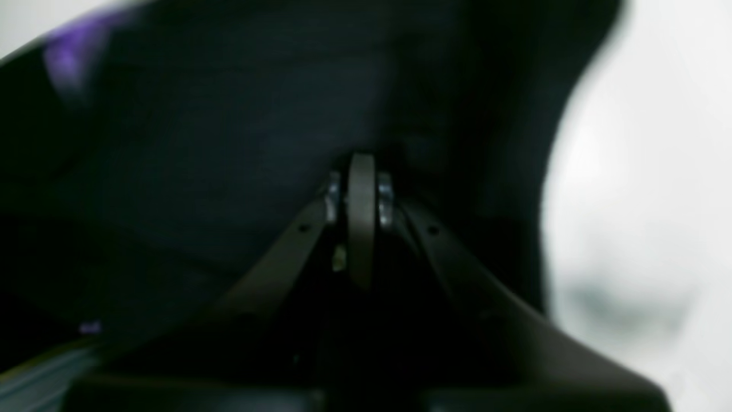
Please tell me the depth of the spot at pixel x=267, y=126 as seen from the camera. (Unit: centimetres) 14.0
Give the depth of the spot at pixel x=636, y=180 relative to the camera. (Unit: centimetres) 10.2
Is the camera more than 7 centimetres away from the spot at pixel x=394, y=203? yes
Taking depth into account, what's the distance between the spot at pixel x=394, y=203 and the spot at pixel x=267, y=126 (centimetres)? 7.4
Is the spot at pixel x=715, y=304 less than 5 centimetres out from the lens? no
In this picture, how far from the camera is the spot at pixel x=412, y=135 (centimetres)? 12.1
